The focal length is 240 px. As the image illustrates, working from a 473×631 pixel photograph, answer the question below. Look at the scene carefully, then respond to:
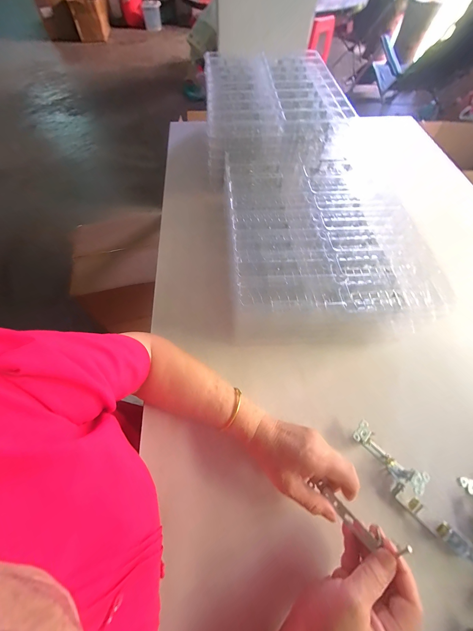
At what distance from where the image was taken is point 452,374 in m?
0.500

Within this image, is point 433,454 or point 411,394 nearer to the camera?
point 433,454

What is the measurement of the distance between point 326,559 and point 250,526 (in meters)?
0.100

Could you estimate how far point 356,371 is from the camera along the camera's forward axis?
1.554 ft

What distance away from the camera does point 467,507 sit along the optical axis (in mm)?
388

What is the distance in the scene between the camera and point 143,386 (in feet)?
1.217

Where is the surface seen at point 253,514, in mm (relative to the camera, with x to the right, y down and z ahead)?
(22, 279, 360)

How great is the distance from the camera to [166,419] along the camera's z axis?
401mm

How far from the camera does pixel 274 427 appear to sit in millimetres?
354

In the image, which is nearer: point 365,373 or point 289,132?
point 365,373

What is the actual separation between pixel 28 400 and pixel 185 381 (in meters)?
0.208

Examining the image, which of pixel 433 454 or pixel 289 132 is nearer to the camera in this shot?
pixel 433 454

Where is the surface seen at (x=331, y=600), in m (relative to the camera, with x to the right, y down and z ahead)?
(0.096, 0.292, 0.273)

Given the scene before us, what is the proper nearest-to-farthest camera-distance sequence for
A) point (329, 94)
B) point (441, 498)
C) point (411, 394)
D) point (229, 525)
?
1. point (229, 525)
2. point (441, 498)
3. point (411, 394)
4. point (329, 94)

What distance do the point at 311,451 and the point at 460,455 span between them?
0.294 m

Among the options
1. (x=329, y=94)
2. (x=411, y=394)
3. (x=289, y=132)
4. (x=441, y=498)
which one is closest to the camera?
(x=441, y=498)

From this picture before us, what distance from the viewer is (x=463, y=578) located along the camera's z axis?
0.351 m

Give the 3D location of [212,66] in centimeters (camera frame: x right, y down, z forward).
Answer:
(-7.4, -74.9, 67.9)

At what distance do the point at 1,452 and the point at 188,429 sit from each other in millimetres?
272

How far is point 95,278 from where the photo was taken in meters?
0.837

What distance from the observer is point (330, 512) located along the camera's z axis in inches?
12.36

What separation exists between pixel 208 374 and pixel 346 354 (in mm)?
272

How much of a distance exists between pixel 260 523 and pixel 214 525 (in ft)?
0.211
